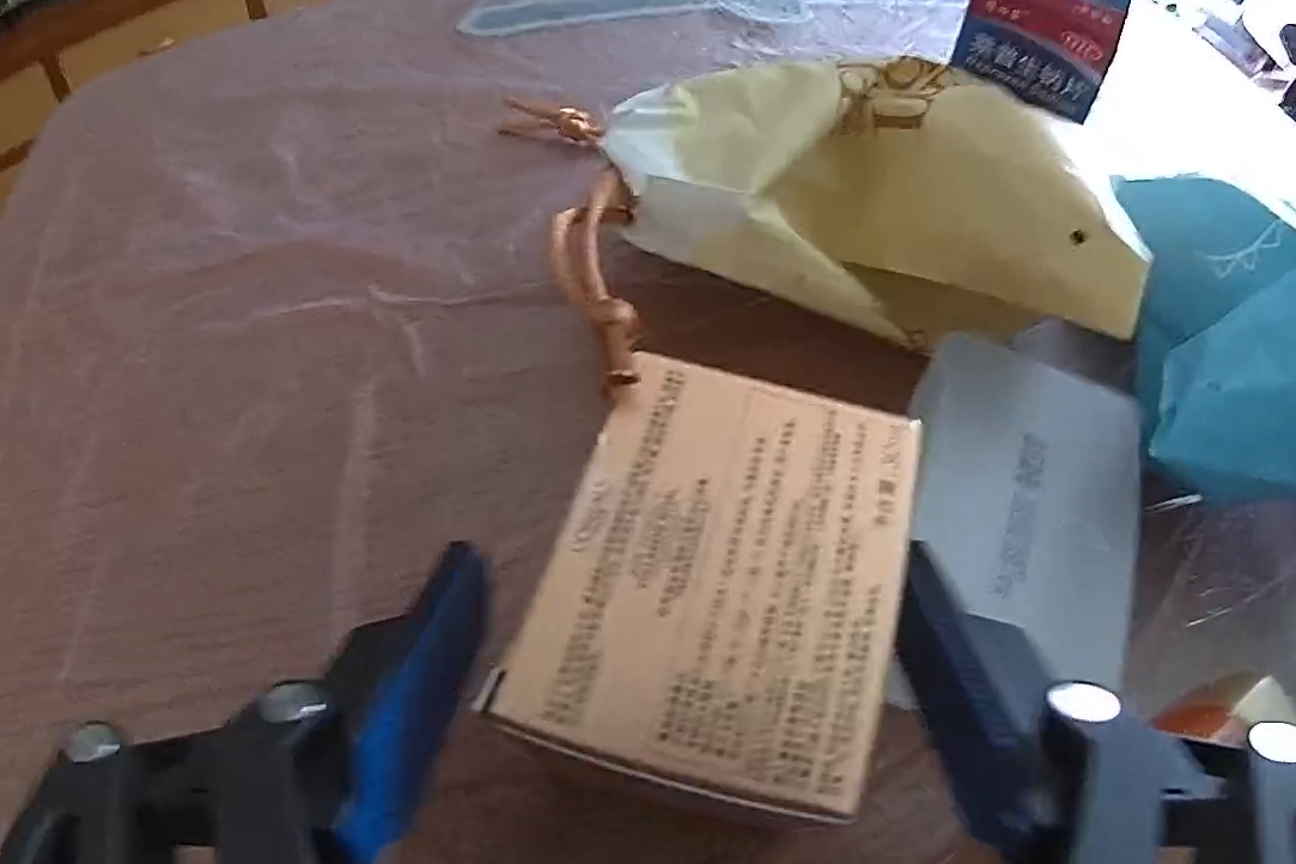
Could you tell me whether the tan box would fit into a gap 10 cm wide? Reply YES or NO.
YES
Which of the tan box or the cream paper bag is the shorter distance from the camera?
The tan box is nearer the lens.
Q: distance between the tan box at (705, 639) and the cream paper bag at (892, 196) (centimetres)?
9.9 cm
